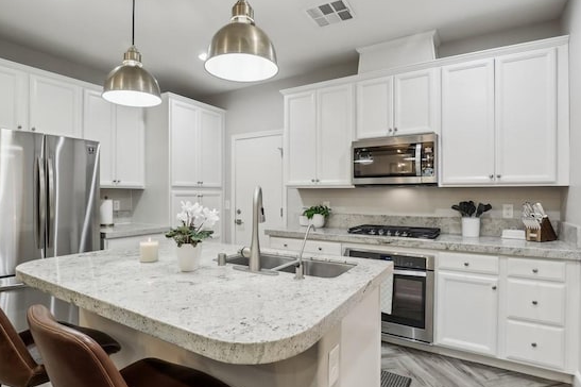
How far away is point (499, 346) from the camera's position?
8.41 feet

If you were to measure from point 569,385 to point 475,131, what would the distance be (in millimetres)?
1982

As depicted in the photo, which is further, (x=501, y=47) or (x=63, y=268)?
(x=501, y=47)

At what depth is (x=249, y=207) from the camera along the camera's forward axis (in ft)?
15.3

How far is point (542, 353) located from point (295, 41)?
330cm

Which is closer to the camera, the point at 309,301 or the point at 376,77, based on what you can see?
the point at 309,301

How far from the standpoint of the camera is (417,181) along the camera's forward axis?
3.12m

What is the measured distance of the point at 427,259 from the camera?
2.79m

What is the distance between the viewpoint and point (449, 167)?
304cm

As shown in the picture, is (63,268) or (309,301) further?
(63,268)

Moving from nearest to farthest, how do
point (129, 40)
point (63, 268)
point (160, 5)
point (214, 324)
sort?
point (214, 324) < point (63, 268) < point (160, 5) < point (129, 40)

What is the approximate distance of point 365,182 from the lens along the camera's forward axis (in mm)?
3376

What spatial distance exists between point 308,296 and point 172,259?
966mm

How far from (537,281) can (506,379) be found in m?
0.76

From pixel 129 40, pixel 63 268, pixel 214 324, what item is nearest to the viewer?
pixel 214 324

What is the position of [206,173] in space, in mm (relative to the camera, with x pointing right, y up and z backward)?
(-1149, 268, -4546)

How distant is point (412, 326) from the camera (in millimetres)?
2863

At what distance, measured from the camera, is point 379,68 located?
3.43 meters

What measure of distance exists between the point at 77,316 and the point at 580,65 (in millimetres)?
4472

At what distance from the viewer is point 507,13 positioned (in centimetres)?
288

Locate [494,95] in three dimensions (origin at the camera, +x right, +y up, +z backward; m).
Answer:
(1.69, 0.81, -2.85)

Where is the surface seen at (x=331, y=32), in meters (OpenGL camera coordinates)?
(0.39, 1.52, -3.20)

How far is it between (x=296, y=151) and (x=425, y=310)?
205 cm
